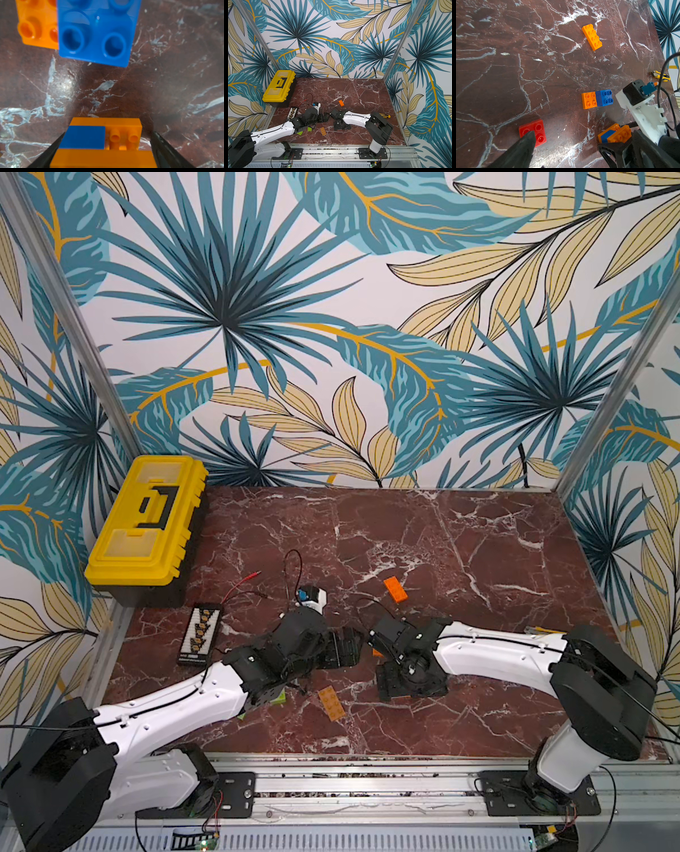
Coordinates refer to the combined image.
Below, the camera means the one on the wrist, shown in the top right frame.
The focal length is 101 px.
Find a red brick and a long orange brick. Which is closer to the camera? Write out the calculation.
Red brick: at (539, 133), depth ≈ 14.9 cm
Long orange brick: at (592, 37), depth ≈ 26.5 cm
Compare the depths: 14.9 < 26.5
Closer to the camera: red brick
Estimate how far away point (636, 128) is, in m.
0.286
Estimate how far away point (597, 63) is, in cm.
27.1
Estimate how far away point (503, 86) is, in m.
0.154
